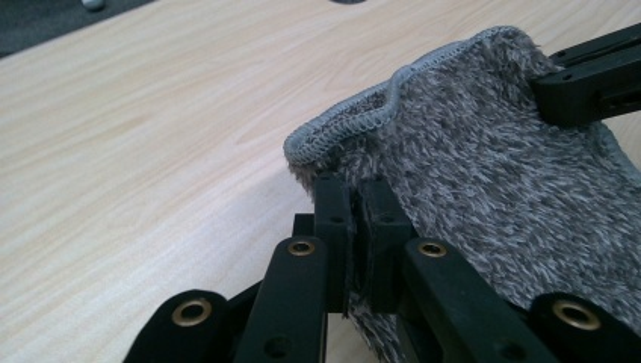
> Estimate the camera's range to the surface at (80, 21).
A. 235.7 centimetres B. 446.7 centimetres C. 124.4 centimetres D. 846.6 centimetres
C
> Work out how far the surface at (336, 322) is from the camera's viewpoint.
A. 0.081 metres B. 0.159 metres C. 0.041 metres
B
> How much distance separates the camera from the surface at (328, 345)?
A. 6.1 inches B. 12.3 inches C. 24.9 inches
A
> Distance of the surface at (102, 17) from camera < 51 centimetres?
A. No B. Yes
A
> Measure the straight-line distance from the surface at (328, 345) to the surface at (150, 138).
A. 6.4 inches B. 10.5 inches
A
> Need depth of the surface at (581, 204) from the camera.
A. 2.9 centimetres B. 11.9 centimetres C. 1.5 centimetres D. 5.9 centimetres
B
